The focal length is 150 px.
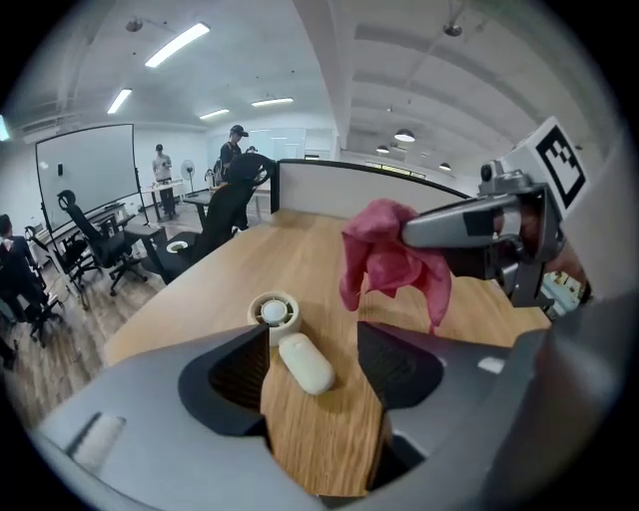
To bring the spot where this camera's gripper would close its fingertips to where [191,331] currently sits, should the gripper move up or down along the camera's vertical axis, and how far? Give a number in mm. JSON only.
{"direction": "down", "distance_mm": 66}

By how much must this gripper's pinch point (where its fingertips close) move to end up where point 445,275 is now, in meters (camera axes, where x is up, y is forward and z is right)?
(0.032, 0.003, 0.112)

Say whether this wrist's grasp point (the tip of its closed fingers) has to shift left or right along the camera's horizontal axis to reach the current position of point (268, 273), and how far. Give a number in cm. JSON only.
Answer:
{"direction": "left", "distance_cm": 11.2}

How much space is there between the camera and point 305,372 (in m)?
0.133

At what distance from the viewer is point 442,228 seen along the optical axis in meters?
0.099

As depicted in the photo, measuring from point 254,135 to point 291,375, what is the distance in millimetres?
6431

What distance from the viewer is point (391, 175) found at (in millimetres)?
599

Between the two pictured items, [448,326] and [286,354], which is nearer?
[286,354]

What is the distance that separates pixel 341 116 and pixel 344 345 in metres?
4.287

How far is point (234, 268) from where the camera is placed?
1.034ft

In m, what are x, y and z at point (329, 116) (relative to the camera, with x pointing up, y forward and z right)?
(4.441, 3.863, 0.453)

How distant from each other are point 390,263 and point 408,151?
7.269 meters

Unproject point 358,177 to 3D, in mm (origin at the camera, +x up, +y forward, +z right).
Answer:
(349, 633, 197)

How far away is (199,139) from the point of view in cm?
385.6

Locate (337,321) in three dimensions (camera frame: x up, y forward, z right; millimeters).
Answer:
(-113, 231, 36)

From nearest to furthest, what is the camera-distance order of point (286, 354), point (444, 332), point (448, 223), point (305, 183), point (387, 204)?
point (448, 223), point (387, 204), point (286, 354), point (444, 332), point (305, 183)

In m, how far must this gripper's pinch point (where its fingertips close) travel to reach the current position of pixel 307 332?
0.121

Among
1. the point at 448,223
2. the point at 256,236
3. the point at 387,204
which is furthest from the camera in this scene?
the point at 256,236

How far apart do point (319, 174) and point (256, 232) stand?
41.3 cm

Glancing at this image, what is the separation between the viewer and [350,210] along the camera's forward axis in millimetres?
713

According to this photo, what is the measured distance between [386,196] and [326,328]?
656 millimetres

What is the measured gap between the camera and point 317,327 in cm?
21.9

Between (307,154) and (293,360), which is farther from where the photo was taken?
(307,154)

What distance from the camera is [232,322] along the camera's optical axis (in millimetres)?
203

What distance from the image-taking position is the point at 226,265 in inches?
12.55

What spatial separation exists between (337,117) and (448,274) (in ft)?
13.151

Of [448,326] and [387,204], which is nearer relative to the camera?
[387,204]
